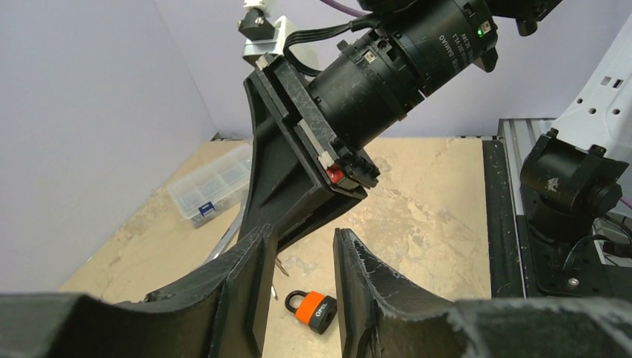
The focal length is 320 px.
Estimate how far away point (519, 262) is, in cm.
42.2
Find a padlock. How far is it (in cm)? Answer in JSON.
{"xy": [314, 313], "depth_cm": 40.2}
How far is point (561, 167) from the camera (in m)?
0.34
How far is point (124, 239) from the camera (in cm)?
64.2
